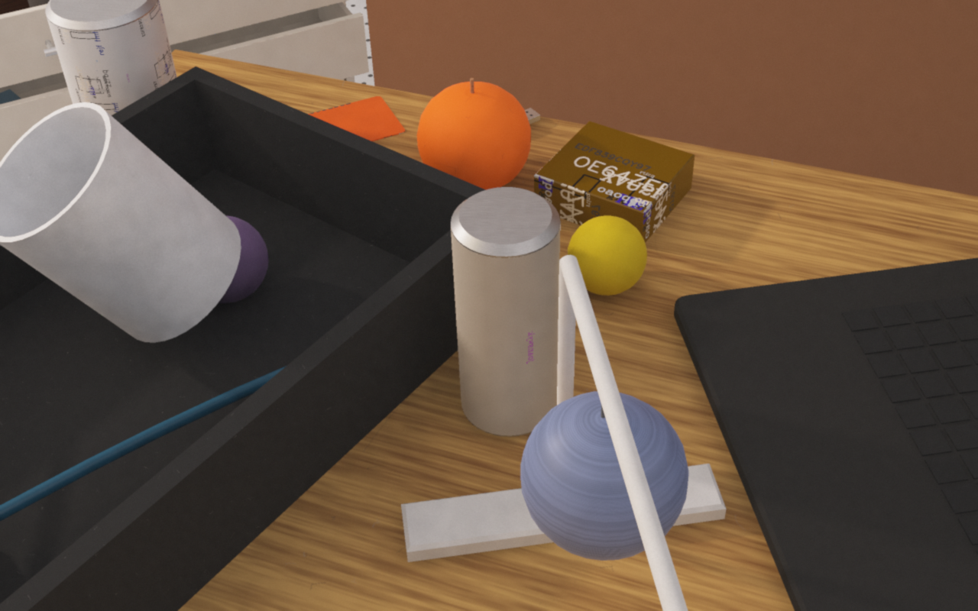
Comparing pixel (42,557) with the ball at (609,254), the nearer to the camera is pixel (42,557).
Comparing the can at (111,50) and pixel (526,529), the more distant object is the can at (111,50).
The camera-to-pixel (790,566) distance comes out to 57 cm.
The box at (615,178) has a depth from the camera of 78 cm.
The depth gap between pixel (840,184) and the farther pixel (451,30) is 49 cm.
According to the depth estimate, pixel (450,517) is 60 cm from the camera.
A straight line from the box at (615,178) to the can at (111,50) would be 34 cm long.
